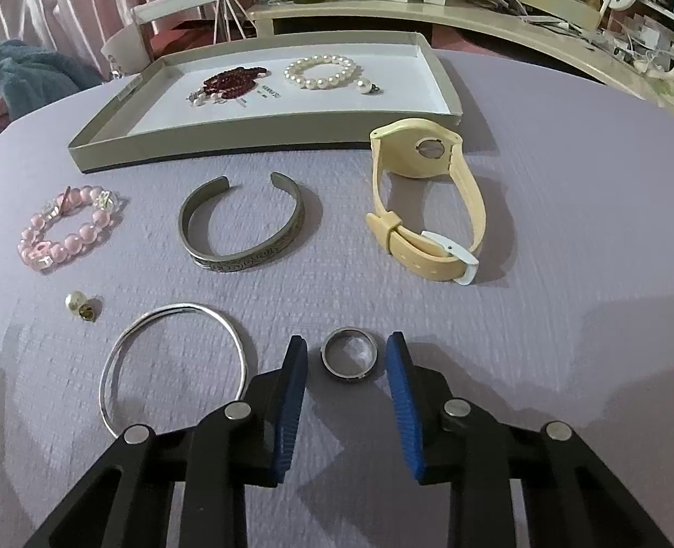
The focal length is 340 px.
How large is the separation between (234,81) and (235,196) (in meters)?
0.170

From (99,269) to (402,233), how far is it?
166 mm

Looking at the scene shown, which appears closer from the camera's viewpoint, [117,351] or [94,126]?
[117,351]

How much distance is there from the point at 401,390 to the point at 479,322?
2.37 inches

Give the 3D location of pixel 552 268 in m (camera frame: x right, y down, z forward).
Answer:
(0.108, -0.002, 0.148)

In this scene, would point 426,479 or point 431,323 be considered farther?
point 431,323

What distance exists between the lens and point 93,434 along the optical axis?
11.1cm

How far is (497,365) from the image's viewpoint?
12.4 centimetres

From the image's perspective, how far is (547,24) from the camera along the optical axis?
527 millimetres

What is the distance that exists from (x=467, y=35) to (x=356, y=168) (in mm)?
588

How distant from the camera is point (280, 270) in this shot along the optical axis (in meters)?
0.156

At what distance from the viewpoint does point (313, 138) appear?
0.197 m

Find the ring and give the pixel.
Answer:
(349, 357)

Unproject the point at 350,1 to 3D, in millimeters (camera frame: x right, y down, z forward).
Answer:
(23, -569, 550)

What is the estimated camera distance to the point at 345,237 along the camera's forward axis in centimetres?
16.5

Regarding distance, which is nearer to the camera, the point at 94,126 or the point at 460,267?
the point at 460,267

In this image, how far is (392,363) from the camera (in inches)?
4.40

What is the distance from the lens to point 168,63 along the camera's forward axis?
0.310 m

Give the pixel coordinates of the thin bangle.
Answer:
[177,353]
